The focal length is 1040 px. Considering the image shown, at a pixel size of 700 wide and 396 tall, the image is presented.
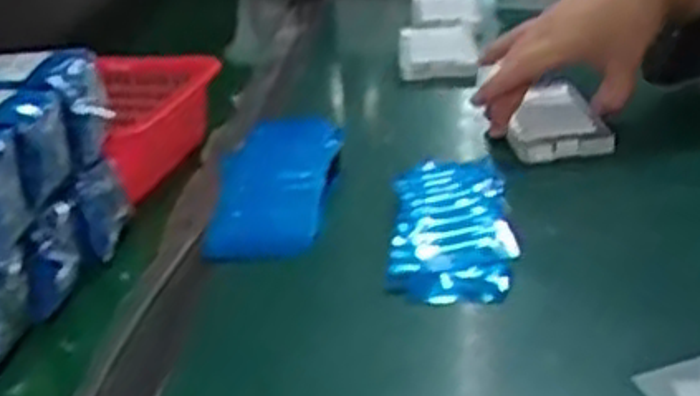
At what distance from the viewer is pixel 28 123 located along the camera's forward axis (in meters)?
0.572

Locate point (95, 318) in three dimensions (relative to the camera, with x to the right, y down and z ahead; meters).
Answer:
(-0.148, 0.070, 0.614)

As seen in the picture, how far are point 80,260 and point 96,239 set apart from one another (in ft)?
0.065

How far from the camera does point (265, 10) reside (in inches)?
47.05

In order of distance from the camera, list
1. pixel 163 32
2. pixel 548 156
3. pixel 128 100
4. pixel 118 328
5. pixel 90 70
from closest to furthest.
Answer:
pixel 118 328
pixel 90 70
pixel 548 156
pixel 128 100
pixel 163 32

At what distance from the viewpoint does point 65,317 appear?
0.626 m

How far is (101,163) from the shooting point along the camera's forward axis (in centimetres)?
64.2

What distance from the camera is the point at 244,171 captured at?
710mm

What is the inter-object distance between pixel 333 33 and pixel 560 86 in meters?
0.436

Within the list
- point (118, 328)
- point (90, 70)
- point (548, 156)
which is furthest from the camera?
point (548, 156)

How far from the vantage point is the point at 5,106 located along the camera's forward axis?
57.3 centimetres

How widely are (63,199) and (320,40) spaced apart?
1.805ft

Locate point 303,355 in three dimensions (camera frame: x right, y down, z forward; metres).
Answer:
(-0.025, 0.084, 0.557)

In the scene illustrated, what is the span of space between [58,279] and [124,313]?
4.6cm

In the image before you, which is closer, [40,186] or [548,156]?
[40,186]

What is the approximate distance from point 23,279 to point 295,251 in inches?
6.05

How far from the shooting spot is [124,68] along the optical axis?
2.762ft

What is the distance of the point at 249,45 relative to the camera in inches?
48.03

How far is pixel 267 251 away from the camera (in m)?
0.628

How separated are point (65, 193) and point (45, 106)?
0.172 feet

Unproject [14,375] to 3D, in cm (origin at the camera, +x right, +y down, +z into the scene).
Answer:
(-18.4, 9.7, 58.0)

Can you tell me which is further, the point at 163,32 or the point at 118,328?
the point at 163,32

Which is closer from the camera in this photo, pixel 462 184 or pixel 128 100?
pixel 462 184
